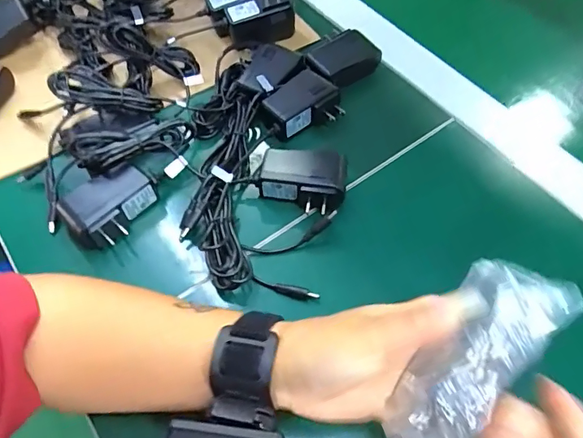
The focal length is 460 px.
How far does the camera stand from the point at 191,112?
426 millimetres

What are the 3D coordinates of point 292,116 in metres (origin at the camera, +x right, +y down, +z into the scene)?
(0.001, -0.093, 0.417)

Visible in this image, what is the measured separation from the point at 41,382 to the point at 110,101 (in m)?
0.23

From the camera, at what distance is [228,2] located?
47.6cm

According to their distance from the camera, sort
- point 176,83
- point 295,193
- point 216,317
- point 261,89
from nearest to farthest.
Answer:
point 216,317 → point 295,193 → point 261,89 → point 176,83

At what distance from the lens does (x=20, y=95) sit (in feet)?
1.56

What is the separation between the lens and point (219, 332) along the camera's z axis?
0.26 m

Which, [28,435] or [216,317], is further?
[28,435]

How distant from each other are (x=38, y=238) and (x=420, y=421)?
0.38 metres

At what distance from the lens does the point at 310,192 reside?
1.239 feet

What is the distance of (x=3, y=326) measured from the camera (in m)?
0.26

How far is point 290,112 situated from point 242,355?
23.8 cm

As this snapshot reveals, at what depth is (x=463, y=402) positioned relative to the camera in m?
0.22

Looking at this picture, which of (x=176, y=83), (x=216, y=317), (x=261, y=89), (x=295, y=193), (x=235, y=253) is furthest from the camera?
(x=176, y=83)

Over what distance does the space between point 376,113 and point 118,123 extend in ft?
0.80

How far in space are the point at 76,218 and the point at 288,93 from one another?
214mm

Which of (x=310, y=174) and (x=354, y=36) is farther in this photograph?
(x=354, y=36)

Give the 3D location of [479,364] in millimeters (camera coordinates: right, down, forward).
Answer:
(90, 69, 222)

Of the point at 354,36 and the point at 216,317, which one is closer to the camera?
the point at 216,317

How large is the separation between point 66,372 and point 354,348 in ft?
0.56

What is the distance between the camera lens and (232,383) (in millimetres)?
252

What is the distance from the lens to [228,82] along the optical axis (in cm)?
45.8

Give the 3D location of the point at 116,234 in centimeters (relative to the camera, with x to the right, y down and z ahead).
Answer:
(-14.0, 1.3, 37.2)
